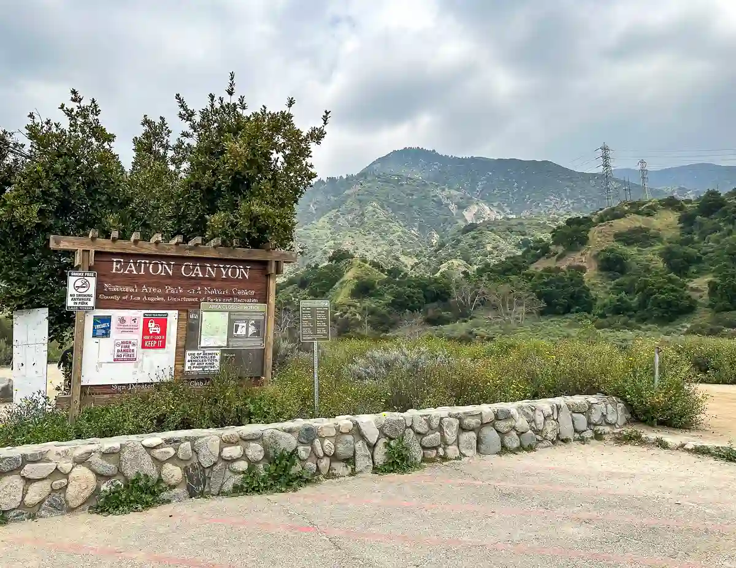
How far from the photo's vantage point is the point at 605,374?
842 cm

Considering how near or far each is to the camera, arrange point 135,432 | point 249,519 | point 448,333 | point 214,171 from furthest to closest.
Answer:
1. point 448,333
2. point 214,171
3. point 135,432
4. point 249,519

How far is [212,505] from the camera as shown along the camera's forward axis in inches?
187

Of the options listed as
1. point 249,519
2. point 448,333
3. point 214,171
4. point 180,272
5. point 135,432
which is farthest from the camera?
point 448,333

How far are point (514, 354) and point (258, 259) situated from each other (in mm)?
6231

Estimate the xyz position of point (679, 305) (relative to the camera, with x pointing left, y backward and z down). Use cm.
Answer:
(-2083, -3584, 144)

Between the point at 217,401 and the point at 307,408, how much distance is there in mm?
1106

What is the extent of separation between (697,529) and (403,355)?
20.0 feet

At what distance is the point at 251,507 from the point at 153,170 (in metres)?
6.11

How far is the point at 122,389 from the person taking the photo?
6.34m

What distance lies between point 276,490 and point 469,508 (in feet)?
5.95

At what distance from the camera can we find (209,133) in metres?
8.89

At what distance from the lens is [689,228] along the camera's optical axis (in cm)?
5262

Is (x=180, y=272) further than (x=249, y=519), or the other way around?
(x=180, y=272)

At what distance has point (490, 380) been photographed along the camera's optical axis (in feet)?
25.6

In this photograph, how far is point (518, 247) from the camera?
241 feet

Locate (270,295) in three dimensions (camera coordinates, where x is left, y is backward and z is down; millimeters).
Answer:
(1349, -7434, 162)

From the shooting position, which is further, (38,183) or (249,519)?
(38,183)

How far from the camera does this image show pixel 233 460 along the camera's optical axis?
5.14 meters

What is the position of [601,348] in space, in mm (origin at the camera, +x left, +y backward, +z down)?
(-4403, -10078, 1223)

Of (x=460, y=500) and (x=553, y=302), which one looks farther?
(x=553, y=302)

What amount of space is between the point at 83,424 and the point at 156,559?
7.84ft

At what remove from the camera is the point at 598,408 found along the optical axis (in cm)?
765
